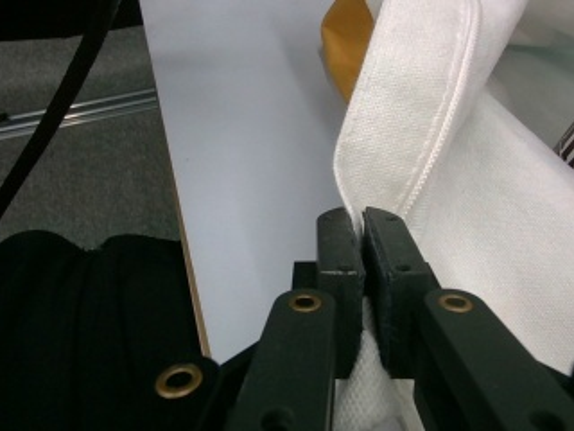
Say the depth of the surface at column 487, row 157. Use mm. 165 mm
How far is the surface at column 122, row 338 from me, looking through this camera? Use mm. 251 mm
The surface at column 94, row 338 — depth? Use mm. 249 mm
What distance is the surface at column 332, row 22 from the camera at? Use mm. 261 mm
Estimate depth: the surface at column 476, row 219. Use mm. 158 mm
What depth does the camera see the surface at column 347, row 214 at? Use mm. 116 mm
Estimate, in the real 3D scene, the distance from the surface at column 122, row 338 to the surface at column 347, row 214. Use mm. 196 mm
